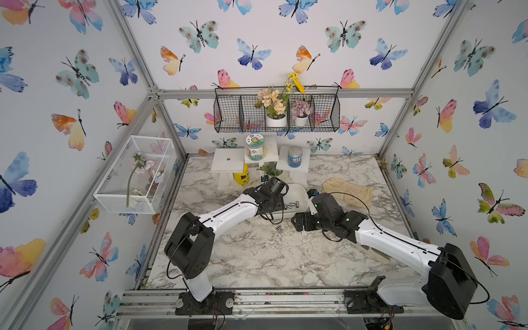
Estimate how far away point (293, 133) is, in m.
1.169
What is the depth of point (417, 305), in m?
0.532
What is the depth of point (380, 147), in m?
1.225
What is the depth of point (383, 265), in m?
0.842
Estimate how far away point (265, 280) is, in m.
0.808
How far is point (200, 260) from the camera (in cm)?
46.5
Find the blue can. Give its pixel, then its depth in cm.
(294, 154), 90.6 cm
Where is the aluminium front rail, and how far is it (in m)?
(247, 304), 0.762 m
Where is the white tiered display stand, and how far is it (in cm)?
(225, 162), 99.2 cm
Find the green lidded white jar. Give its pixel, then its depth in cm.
(255, 142), 84.1 cm
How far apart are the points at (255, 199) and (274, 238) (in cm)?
36.7
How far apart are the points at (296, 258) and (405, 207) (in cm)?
64.2
